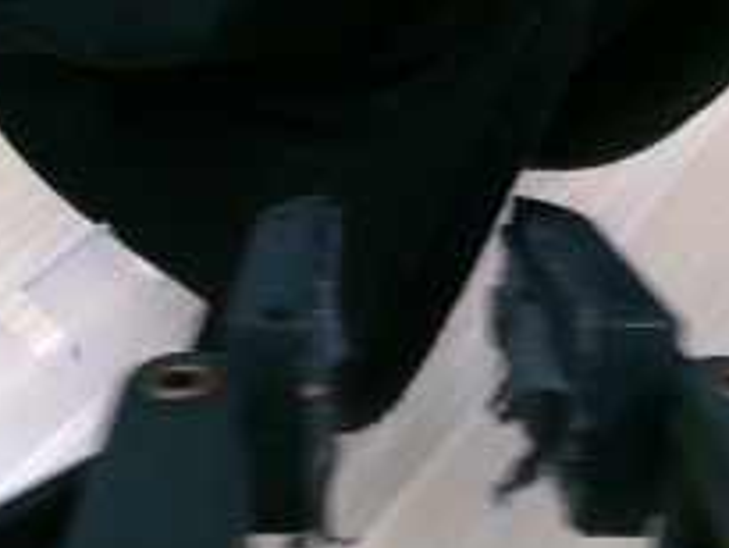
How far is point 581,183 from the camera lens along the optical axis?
1.010 ft

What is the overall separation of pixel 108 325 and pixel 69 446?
0.044 meters

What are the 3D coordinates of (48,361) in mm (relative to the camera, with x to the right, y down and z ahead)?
(-94, 26, 229)

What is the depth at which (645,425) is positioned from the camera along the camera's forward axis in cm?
8.1

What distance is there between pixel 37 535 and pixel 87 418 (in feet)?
0.666

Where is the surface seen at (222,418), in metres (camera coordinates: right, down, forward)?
(-0.012, 0.012, 0.068)

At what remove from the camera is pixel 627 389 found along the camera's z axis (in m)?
0.080

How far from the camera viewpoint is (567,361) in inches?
3.35

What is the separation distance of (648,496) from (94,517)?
57 mm

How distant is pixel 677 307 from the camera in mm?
274

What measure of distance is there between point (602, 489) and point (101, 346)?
0.637 ft

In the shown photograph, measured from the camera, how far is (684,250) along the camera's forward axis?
28.7cm

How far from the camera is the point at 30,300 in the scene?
0.215 meters

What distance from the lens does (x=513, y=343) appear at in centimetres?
9.6

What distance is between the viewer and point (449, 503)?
0.243 metres

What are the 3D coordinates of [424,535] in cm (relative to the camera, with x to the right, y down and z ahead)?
(1.8, 7.8, 23.8)

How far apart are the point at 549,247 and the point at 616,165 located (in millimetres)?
234
